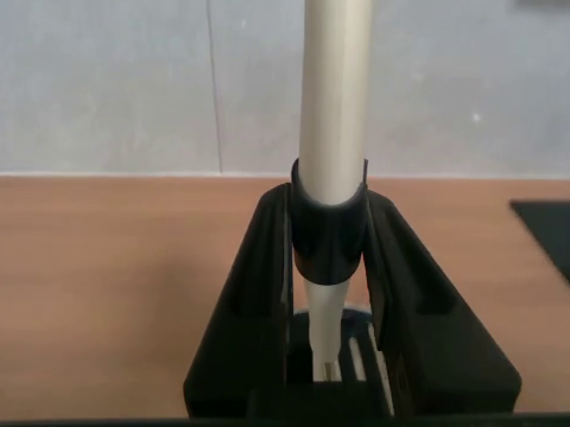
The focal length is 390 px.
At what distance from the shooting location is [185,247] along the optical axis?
20.74 inches

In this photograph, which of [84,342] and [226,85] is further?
[226,85]

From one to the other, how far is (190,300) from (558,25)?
63.9cm

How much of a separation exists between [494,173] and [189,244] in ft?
1.888

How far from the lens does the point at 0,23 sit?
1.631ft

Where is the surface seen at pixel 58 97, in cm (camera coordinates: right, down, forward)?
(-33.5, -17.1, 56.9)

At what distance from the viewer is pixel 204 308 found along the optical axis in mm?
452

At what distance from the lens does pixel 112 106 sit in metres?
0.581

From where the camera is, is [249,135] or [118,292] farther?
[249,135]

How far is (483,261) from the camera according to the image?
1.820ft

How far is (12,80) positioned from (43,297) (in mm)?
321

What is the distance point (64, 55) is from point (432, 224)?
0.594 m

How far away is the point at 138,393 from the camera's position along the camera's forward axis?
0.374 m

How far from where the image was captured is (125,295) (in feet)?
1.503

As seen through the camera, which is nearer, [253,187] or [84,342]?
[84,342]

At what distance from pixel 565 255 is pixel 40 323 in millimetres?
723

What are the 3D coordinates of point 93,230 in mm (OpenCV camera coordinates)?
(-268, 24, 536)

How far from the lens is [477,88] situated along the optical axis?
1.948 ft

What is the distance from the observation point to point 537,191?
2.314 ft

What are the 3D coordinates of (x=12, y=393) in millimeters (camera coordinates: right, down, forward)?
(-262, 173, 366)

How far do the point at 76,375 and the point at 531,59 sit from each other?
731 mm
